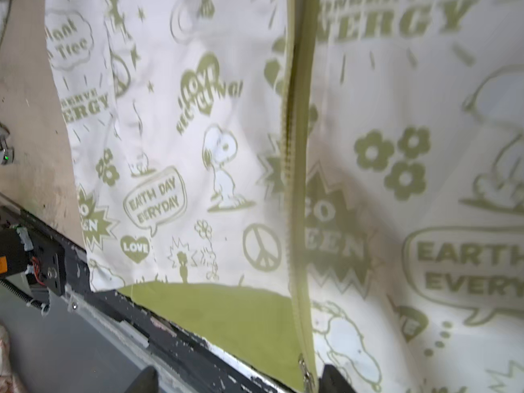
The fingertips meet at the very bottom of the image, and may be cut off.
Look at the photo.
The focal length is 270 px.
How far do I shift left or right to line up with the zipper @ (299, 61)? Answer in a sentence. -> It's 0.03 m right.
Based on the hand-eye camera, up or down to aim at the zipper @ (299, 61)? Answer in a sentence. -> Nudge it up.
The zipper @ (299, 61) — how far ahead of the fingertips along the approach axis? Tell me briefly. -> Something like 0.09 m.
